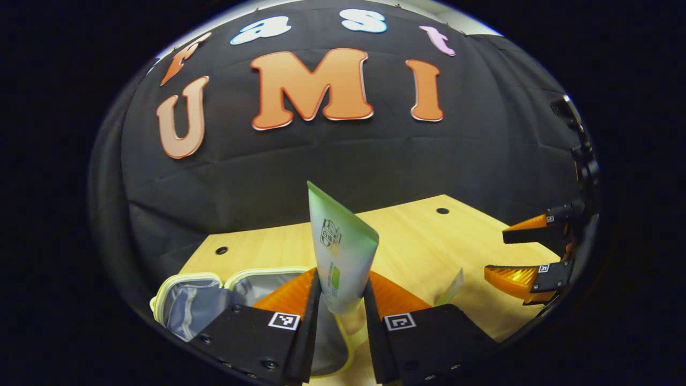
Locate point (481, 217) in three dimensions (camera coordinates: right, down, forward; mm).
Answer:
(549, 92, 515)

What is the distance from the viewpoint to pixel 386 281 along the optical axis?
0.113m

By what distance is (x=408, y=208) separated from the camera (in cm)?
68.6

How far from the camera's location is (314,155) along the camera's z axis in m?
0.536

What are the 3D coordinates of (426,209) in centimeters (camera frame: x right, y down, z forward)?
(34.3, 6.1, 64.9)

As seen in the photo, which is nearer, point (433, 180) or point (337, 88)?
point (337, 88)

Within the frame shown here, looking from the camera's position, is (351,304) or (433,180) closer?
(351,304)

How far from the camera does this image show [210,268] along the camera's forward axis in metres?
0.397

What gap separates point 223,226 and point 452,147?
1.067m

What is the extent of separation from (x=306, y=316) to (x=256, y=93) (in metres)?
0.591

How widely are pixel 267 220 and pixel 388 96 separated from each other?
68.6 cm

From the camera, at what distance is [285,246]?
0.529 m

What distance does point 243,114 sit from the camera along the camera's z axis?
41.3 centimetres

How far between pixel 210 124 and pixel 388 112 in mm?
611

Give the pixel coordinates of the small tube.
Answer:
(449,287)

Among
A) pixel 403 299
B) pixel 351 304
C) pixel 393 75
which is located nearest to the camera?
pixel 403 299

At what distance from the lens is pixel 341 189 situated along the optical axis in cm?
62.0

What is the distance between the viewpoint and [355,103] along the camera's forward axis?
1.518 ft

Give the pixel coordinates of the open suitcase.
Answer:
(185, 280)

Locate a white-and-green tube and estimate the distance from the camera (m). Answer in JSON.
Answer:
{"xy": [339, 242], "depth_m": 0.088}
